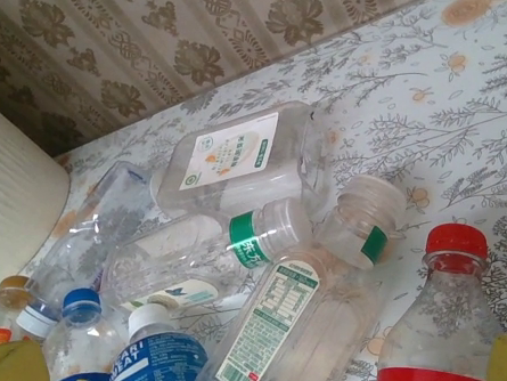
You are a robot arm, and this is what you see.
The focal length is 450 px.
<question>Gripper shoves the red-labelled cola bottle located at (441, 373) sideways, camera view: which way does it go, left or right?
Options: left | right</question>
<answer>right</answer>
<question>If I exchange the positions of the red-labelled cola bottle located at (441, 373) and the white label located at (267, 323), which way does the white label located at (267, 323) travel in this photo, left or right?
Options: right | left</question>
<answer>right</answer>
